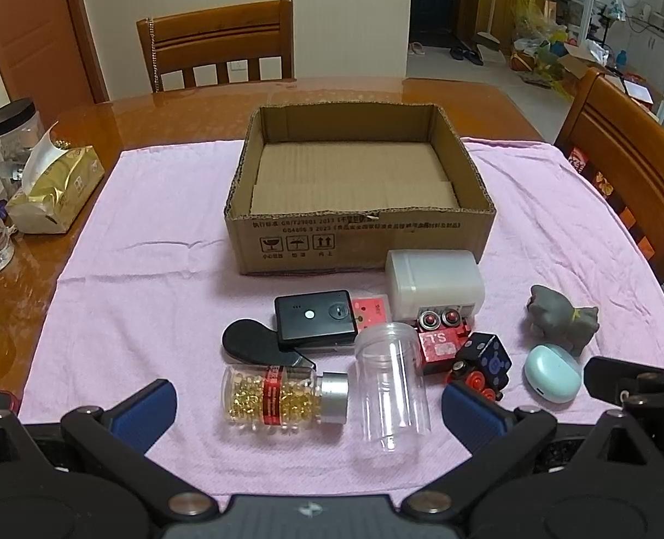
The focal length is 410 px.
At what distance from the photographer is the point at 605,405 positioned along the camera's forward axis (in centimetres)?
30.5

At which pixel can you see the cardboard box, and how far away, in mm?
(359, 242), 380 mm

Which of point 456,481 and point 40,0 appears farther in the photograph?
point 40,0

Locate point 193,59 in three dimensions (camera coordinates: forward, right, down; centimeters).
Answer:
(88.8, -33.9, -53.3)

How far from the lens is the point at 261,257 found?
0.388m

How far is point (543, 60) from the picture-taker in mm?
2886

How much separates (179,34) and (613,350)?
1063mm

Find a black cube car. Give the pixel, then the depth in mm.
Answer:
(482, 363), 291 mm

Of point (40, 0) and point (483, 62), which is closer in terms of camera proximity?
point (40, 0)

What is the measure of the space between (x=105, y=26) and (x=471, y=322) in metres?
2.440

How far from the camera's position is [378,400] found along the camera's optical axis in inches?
11.15

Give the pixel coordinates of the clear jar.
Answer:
(389,390)

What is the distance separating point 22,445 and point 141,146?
2.068 feet

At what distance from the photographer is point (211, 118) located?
2.121 ft

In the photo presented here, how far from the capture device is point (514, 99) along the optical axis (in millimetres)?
2574

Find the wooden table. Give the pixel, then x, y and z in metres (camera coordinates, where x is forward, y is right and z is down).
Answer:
(184, 111), at (0.670, -0.266, -0.291)

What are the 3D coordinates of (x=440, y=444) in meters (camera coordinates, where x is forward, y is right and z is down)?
(0.293, 0.087, 0.137)

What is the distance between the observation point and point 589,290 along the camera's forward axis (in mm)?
391

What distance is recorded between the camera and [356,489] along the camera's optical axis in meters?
0.269

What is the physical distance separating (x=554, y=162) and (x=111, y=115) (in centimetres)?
81.4

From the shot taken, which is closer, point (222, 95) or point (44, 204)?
point (44, 204)
